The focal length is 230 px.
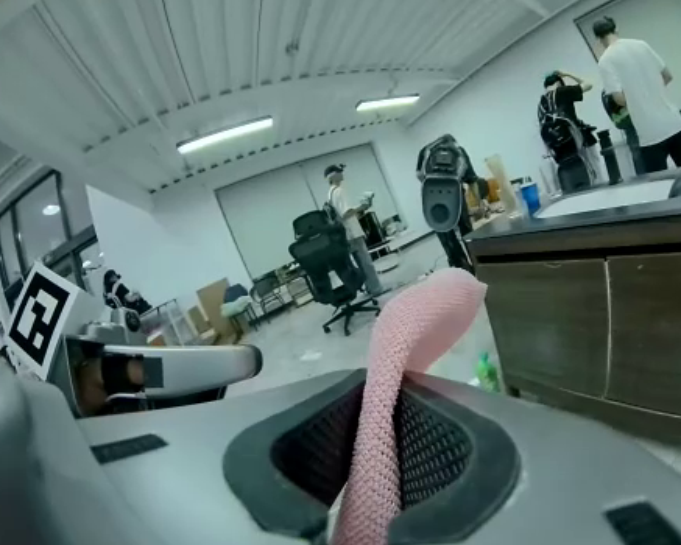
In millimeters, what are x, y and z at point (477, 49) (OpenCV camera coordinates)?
(2040, -3537, 2403)

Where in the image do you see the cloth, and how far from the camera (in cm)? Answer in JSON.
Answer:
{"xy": [385, 424], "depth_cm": 8.0}

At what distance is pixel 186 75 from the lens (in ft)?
5.453

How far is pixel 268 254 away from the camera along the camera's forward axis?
4.489m

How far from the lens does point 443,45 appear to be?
2286mm

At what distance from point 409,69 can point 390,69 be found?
1.205ft

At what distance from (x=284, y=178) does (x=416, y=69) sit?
307.5 centimetres

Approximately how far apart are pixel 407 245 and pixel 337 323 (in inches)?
109.98

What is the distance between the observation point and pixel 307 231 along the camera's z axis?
1.986 meters

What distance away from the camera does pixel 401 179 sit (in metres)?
4.890

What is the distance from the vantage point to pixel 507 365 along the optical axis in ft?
2.358

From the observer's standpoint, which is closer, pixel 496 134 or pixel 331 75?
pixel 331 75

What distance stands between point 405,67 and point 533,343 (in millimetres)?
3947

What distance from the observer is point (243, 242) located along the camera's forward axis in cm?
435.4

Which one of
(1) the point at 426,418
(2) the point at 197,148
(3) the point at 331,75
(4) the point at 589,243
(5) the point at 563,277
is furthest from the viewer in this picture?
(2) the point at 197,148

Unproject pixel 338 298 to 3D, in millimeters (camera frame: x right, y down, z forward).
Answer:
(-16, 235, 2161)

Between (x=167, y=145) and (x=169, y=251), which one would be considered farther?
(x=169, y=251)

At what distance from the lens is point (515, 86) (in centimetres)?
240.1
